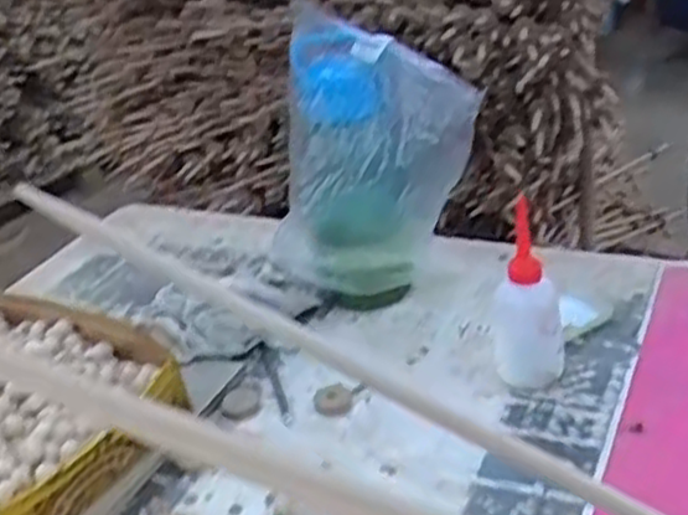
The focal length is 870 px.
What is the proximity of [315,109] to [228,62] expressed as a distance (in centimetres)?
76.5

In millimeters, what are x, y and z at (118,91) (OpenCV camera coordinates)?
(-418, -308, 1616)

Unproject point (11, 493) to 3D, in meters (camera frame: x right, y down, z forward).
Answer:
(-0.251, 0.178, 0.654)

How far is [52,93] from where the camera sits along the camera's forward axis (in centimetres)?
266.4

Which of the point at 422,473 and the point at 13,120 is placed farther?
the point at 13,120

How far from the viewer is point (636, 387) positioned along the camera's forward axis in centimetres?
75.9

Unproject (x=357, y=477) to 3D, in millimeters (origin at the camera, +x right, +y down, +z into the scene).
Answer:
(11, 182, 718)

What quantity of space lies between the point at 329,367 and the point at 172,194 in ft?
3.417

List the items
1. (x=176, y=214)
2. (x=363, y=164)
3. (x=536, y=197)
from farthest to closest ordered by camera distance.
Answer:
(x=536, y=197), (x=176, y=214), (x=363, y=164)

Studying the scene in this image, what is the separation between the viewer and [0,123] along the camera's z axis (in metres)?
2.547

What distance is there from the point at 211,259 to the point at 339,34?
351 millimetres

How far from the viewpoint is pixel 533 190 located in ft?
5.015

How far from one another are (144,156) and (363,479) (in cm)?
100.9

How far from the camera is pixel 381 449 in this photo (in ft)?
2.426

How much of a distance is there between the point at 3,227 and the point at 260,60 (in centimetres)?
135.5

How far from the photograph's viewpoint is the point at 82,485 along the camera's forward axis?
2.244ft

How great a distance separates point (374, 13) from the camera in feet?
4.485

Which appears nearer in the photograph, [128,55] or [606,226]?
[128,55]

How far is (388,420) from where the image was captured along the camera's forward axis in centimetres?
77.0

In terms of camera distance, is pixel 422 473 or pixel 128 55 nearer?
pixel 422 473

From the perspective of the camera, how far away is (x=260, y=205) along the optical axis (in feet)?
5.078

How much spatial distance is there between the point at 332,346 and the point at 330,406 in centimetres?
9.9

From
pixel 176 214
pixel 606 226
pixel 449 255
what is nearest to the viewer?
pixel 449 255
